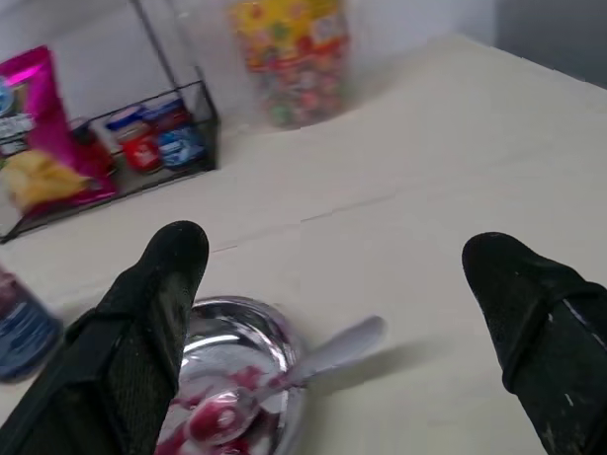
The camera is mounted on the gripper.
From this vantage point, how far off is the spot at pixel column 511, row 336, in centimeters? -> 8.1
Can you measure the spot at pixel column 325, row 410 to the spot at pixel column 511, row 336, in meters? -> 0.135
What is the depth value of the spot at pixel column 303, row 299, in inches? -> 10.2
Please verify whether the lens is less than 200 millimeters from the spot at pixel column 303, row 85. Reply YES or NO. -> NO
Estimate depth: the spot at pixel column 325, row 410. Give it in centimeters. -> 19.2
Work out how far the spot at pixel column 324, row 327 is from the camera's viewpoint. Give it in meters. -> 0.234
